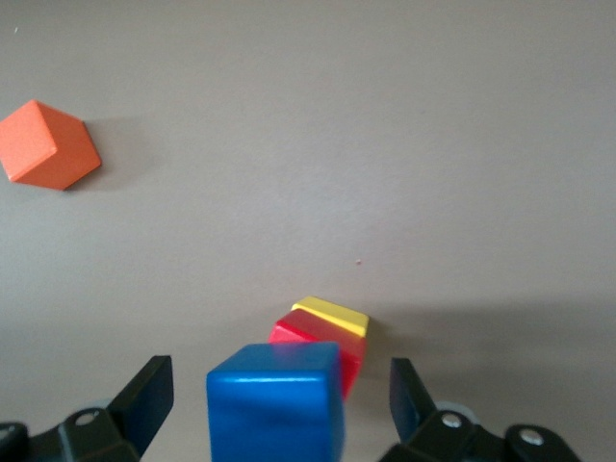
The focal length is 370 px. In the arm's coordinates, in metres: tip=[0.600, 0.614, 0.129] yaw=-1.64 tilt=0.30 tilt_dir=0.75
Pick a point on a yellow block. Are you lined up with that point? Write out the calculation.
Yellow block: pixel (331, 315)
Going straight down, the gripper lands at: (285, 368)
Offset right in the picture ≈ 0.006 m
Offset up in the picture ≈ 0.010 m
Picture right, in the arm's axes = (cos(yaw), sin(yaw)) = (cos(-1.64), sin(-1.64)) = (-0.069, -0.998)
Picture up, in the arm's axes = (-sin(yaw), cos(yaw)) = (0.998, -0.069)
Move = offset right × picture right + offset up × picture up = 0.006 × (-0.069, -0.998) + 0.010 × (0.998, -0.069) = (0.010, -0.007) m
Goal = tip + move = (0.600, 0.614) + (0.010, -0.007) = (0.610, 0.607) m
Distance to move = √(0.010² + (-0.007)²) = 0.012 m
Lined up (within 0.02 m)? 0.012 < 0.02, so yes
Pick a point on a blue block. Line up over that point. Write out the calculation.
Blue block: pixel (276, 399)
Going straight down, the gripper lands at: (285, 368)
Offset right in the picture ≈ 0.004 m
Offset up in the picture ≈ -0.005 m
Picture right, in the arm's axes = (cos(yaw), sin(yaw)) = (cos(-1.64), sin(-1.64)) = (-0.069, -0.998)
Picture up, in the arm's axes = (-sin(yaw), cos(yaw)) = (0.998, -0.069)
Move = offset right × picture right + offset up × picture up = 0.004 × (-0.069, -0.998) + (-0.005) × (0.998, -0.069) = (-0.005, -0.004) m
Goal = tip + move = (0.600, 0.614) + (-0.005, -0.004) = (0.595, 0.610) m
Distance to move = √((-0.005)² + (-0.004)²) = 0.006 m
Lined up already (within 0.02 m)? 0.006 < 0.02, so yes
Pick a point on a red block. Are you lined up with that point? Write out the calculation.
Red block: pixel (317, 339)
Going straight down, the gripper lands at: (285, 368)
Offset right in the picture ≈ 0.008 m
Offset up in the picture ≈ 0.006 m
Picture right, in the arm's axes = (cos(yaw), sin(yaw)) = (cos(-1.64), sin(-1.64)) = (-0.069, -0.998)
Picture up, in the arm's axes = (-sin(yaw), cos(yaw)) = (0.998, -0.069)
Move = offset right × picture right + offset up × picture up = 0.008 × (-0.069, -0.998) + 0.006 × (0.998, -0.069) = (0.005, -0.008) m
Goal = tip + move = (0.600, 0.614) + (0.005, -0.008) = (0.605, 0.606) m
Distance to move = √(0.005² + (-0.008)²) = 0.009 m
Lined up (within 0.02 m)? 0.009 < 0.02, so yes
